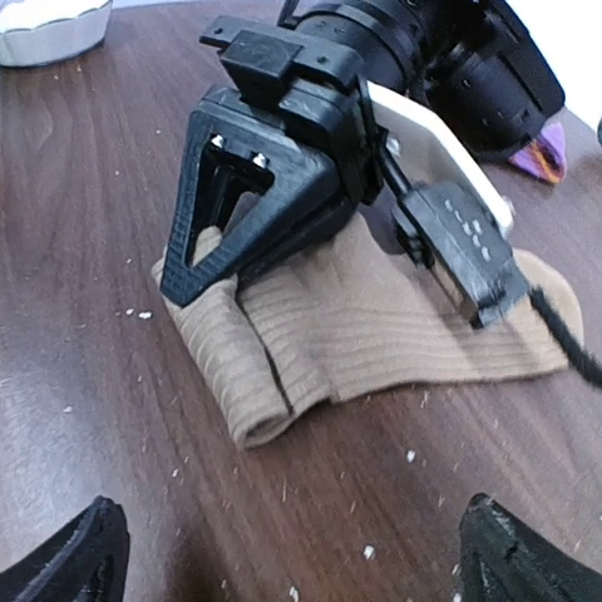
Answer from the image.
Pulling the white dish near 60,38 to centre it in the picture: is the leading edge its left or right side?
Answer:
right
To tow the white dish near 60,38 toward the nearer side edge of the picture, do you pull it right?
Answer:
no
